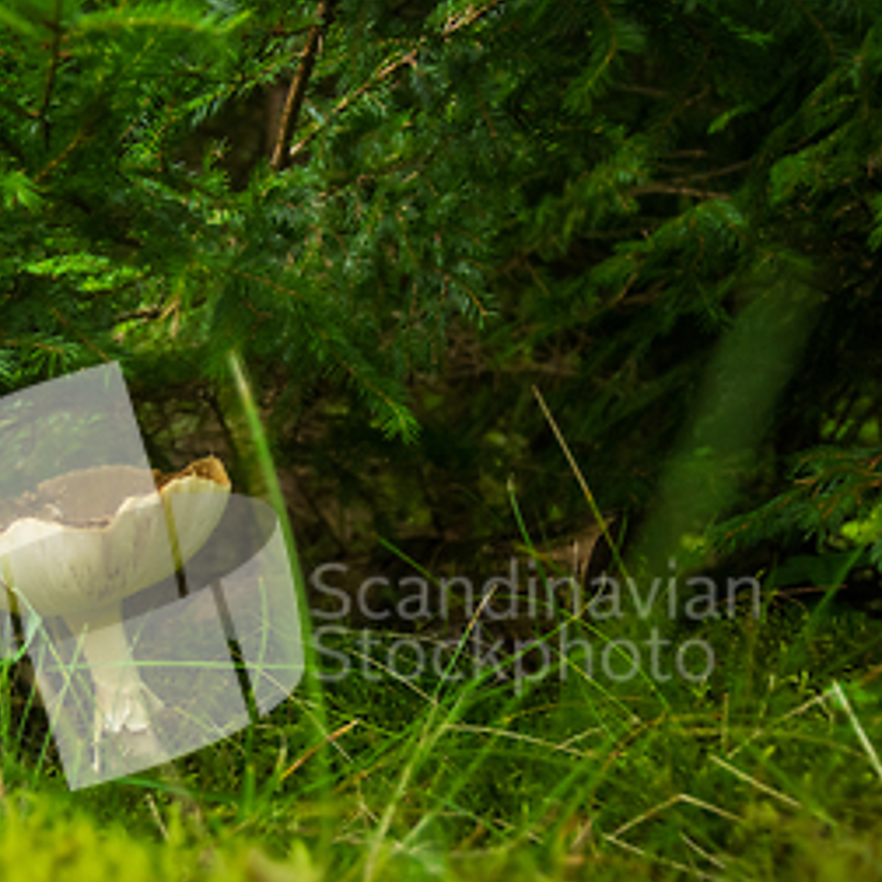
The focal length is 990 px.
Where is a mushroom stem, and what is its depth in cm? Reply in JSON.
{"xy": [113, 673], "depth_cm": 34.7}
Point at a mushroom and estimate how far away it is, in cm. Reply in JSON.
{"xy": [82, 565], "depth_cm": 30.7}
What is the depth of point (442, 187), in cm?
32.8
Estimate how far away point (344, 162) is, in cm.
36.0
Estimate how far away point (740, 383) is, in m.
0.391
